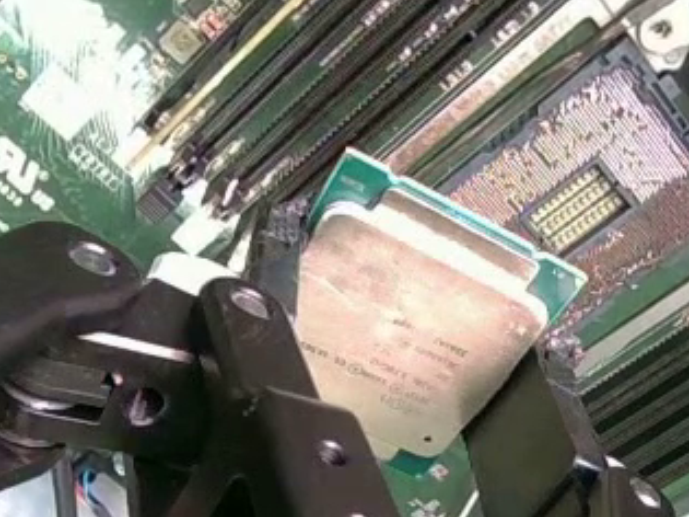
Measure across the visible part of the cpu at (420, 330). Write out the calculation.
Real size ≈ 4.0 cm
Opposite edges: (300, 264), (505, 377)
Size in the image = √((505 − 300)² + (377 − 264)²) = 234 px
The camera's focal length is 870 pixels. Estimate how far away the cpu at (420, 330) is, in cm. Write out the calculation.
Depth = focal length × real size / size in the image = 870 × 4.0 / 234 = 14.9 cm
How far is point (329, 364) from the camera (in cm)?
15.1
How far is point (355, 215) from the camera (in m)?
0.15
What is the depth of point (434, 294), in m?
0.14
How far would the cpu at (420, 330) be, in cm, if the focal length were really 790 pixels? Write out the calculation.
Depth = focal length × real size / size in the image = 790 × 4.0 / 234 = 13.5 cm
